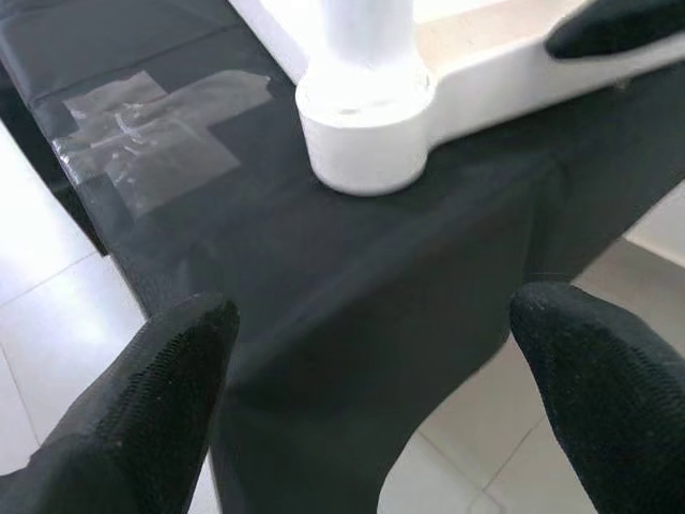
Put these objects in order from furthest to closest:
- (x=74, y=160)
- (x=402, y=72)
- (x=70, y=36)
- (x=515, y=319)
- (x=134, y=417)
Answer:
1. (x=70, y=36)
2. (x=74, y=160)
3. (x=402, y=72)
4. (x=515, y=319)
5. (x=134, y=417)

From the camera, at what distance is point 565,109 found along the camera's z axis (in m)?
0.262

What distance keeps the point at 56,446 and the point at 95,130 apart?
1.005ft

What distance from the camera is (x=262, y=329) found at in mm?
182

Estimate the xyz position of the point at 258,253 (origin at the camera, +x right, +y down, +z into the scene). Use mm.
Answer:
(-43, 0, 211)

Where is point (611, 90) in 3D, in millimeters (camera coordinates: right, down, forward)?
(163, -101, 268)

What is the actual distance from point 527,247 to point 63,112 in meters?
0.335

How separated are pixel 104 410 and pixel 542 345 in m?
0.079

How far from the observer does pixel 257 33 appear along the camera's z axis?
343 millimetres

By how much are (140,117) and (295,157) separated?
138 mm

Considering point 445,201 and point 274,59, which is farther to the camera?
point 274,59

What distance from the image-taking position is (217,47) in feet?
1.167

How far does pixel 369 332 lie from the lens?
202mm

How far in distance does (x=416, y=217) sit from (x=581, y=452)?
150mm

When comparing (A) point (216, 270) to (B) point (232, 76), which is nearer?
(A) point (216, 270)

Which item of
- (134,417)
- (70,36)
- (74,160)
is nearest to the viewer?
(134,417)

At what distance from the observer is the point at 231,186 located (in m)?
0.249

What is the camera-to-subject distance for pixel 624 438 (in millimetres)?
66

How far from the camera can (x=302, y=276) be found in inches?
7.81

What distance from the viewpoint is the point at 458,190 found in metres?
0.227

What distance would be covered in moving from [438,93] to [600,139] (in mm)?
109

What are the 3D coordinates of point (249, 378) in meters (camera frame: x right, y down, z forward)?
(-0.039, 0.049, 0.172)

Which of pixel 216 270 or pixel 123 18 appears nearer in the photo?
pixel 216 270
